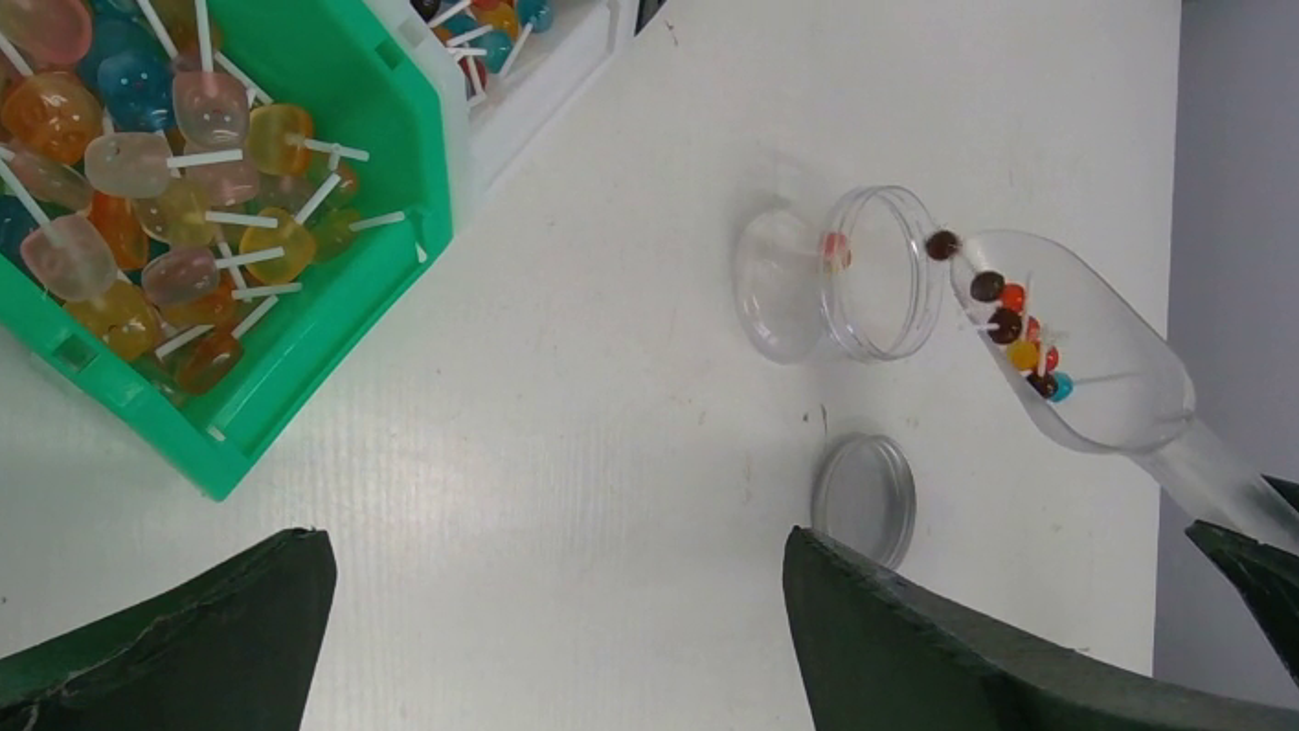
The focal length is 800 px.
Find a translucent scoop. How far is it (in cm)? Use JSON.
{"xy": [1110, 399], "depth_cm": 34.1}
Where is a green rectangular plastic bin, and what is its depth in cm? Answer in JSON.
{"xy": [315, 50], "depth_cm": 22.0}
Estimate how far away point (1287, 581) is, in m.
0.301
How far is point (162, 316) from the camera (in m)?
0.236
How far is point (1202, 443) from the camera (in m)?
0.327
